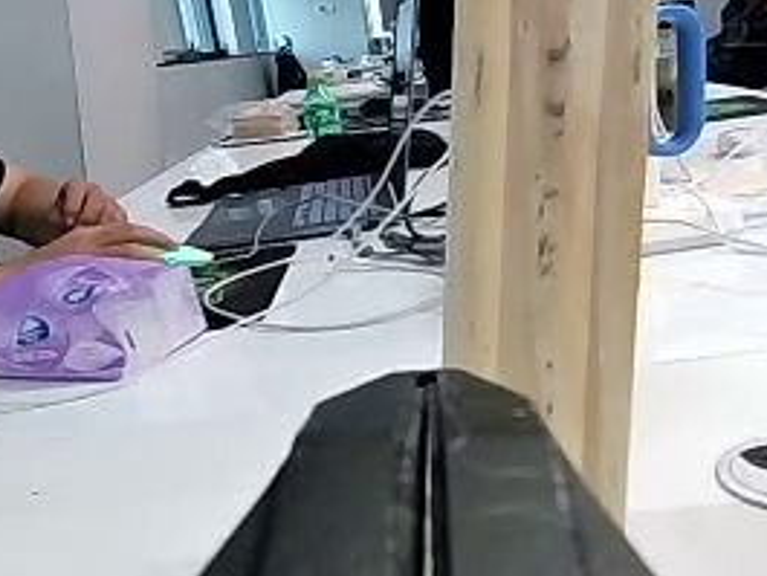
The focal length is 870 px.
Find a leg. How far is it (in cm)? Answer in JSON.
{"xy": [554, 30], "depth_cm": 16.7}
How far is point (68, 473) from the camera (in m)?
0.440
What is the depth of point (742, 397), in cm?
42.1
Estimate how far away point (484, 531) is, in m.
0.065
